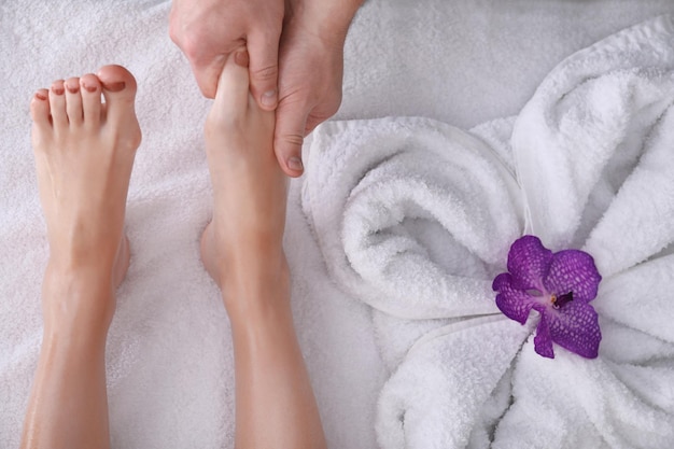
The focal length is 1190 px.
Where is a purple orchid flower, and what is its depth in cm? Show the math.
Pixel: (551, 295)
Edges: (514, 243), (595, 356)
Apparent span = sqrt((595 - 514)^2 + (356 - 243)^2) = 139 px
Actual span: about 10.5 cm
Distance = focal length * actual span / apparent span = 1190 * 10.5 / 139 = 89.9 cm
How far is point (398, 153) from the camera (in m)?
0.959
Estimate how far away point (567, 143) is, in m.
0.931
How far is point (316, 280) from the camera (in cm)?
94.6
